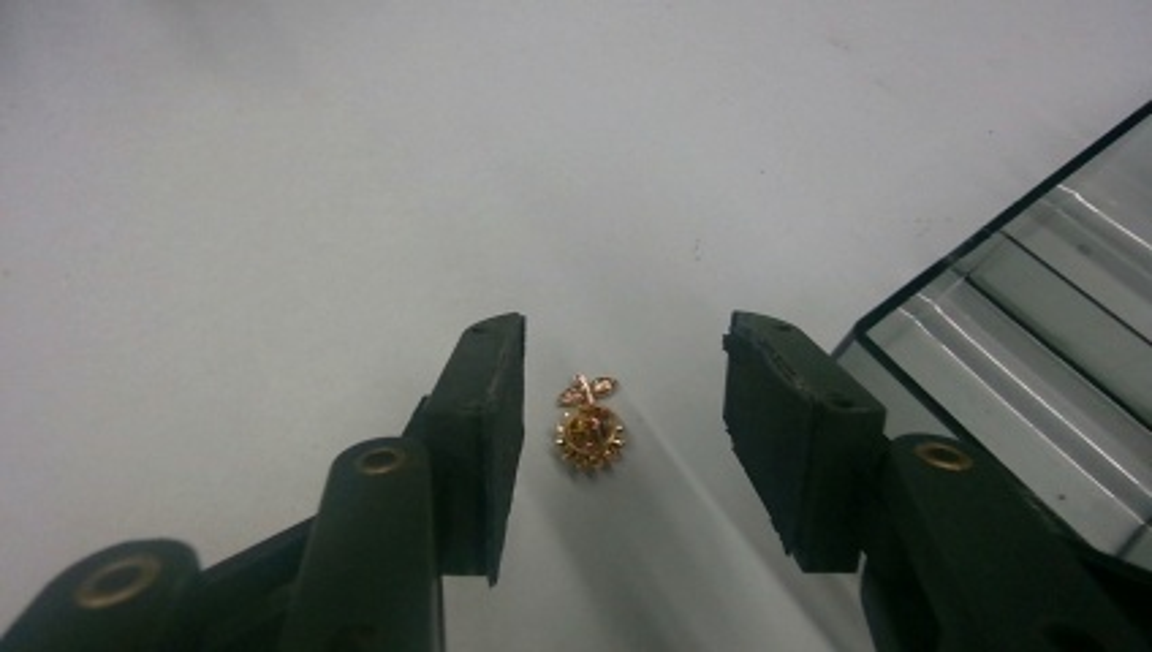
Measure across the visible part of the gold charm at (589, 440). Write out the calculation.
Actual span ≈ 2.1 cm
Edge pixels: (589, 378), (589, 474)
Apparent span = 474 - 378 = 96 px
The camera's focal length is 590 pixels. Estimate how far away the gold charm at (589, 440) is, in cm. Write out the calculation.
Depth = focal length × actual span / apparent span = 590 × 2.1 / 96 = 12.9 cm
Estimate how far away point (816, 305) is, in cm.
14.7
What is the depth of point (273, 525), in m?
0.118
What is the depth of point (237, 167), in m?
0.164
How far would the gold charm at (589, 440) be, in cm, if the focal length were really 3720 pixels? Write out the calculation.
Depth = focal length × actual span / apparent span = 3720 × 2.1 / 96 = 81.4 cm
